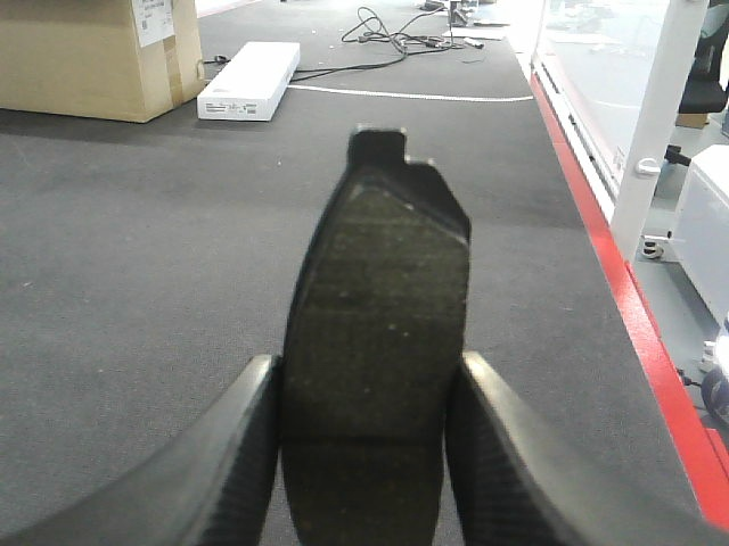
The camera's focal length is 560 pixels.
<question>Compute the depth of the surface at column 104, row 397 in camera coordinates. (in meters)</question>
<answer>Roughly 0.445 meters from the viewpoint.</answer>
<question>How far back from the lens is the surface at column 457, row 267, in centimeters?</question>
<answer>About 11.3 centimeters from the camera.</answer>
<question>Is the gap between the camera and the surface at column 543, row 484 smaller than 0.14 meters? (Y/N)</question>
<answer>Y</answer>
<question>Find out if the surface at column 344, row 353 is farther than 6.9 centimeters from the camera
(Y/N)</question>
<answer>Y</answer>
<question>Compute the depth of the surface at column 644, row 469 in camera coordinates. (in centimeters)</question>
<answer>I'd say 38.9 centimeters.</answer>
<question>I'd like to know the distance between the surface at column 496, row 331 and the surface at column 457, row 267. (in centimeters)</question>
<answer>approx 42.9 centimeters</answer>
